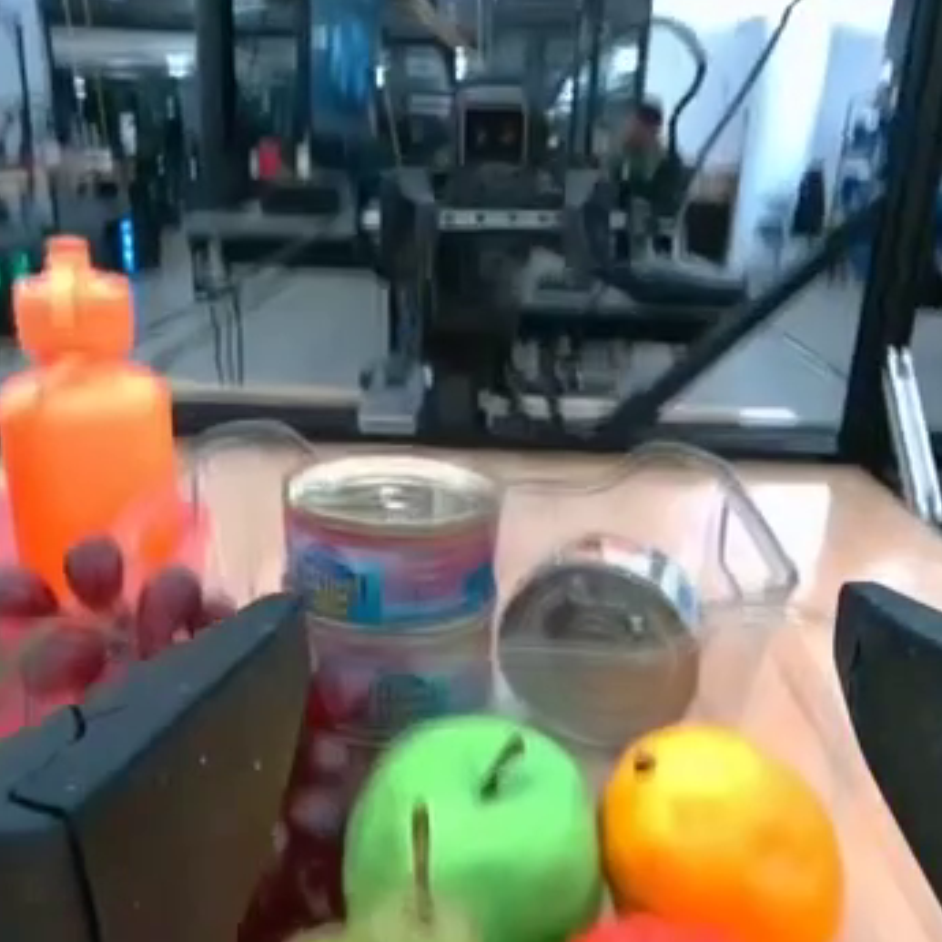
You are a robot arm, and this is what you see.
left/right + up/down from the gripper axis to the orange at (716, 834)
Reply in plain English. The in-plane displacement from the gripper axis to the orange at (716, 834) amounts to 5.3 cm to the right and 12.4 cm down.
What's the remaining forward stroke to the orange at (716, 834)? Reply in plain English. 9.7 cm in the pointing direction.
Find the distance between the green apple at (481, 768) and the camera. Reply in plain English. 26.1 cm or so.
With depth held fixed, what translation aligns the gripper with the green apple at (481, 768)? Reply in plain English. Shift it 1.2 cm to the left and 11.9 cm down.
